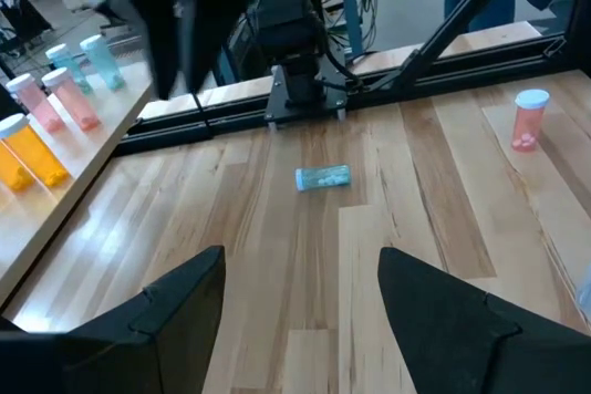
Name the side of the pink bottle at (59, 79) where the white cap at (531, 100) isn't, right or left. Left.
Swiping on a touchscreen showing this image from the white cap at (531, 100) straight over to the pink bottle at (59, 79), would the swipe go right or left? Left.
